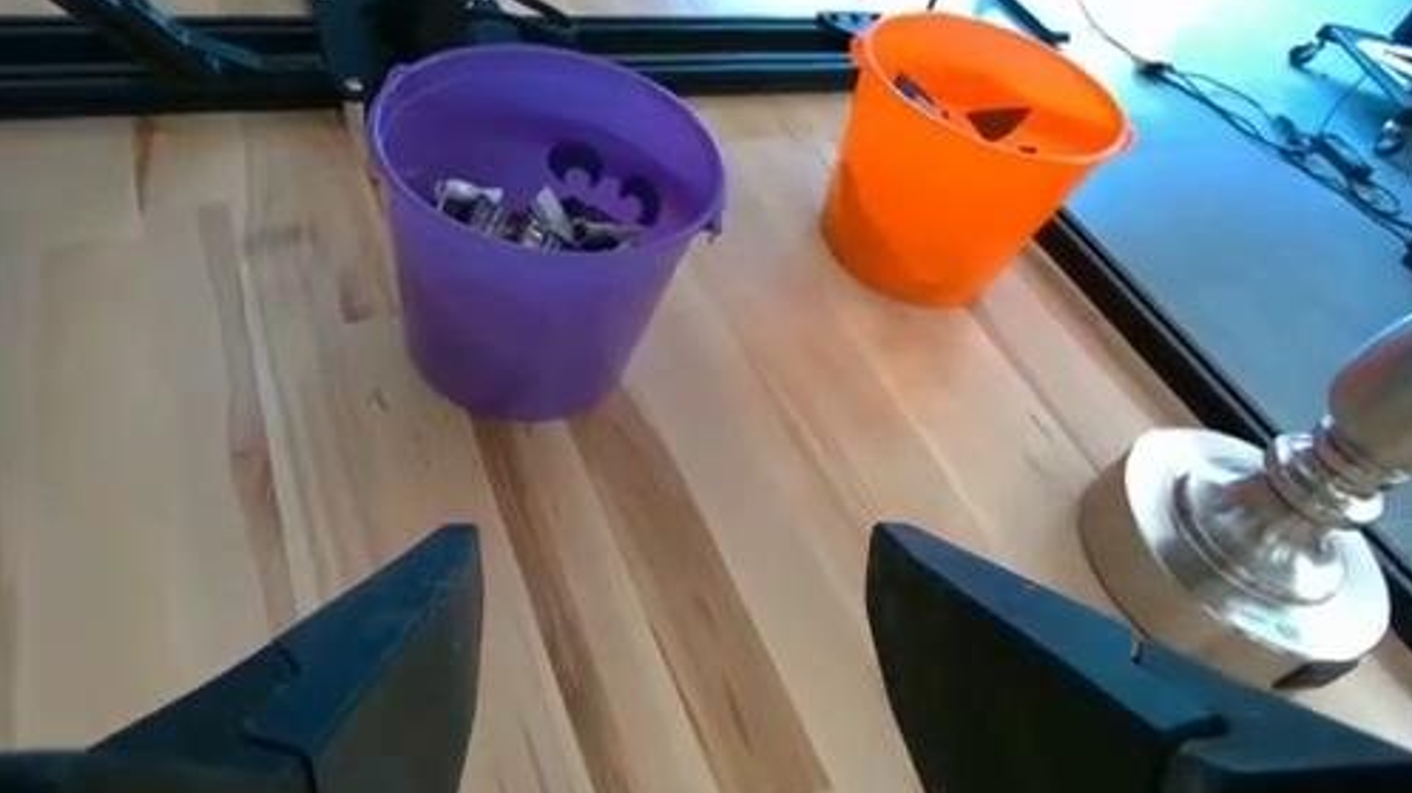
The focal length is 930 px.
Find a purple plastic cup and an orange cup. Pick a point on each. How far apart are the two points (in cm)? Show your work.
Purple plastic cup: pixel (518, 117), depth ≈ 44.4 cm
Orange cup: pixel (941, 200), depth ≈ 48.8 cm
Gap across the image ≈ 22.2 cm
Depth gap = 48.8 - 44.4 = 4.4 cm
Total distance = sqrt(gap across the image^2 + depth gap^2) = sqrt(22.2^2 + 4.4^2) = 22.6 cm
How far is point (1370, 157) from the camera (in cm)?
285.5
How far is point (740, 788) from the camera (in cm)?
34.0
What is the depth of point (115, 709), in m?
0.315
